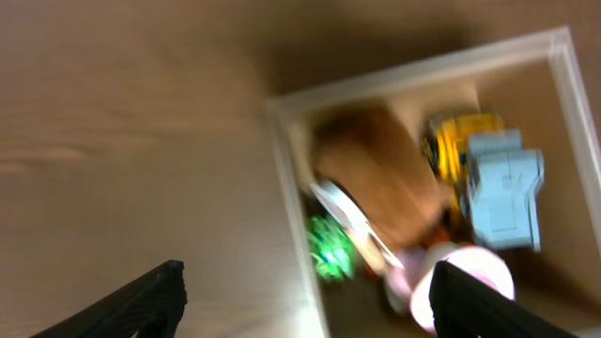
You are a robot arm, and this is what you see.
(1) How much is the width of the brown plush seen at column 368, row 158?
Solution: 5.5 cm
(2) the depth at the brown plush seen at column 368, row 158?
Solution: 19.8 cm
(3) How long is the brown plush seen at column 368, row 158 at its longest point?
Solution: 10.6 cm
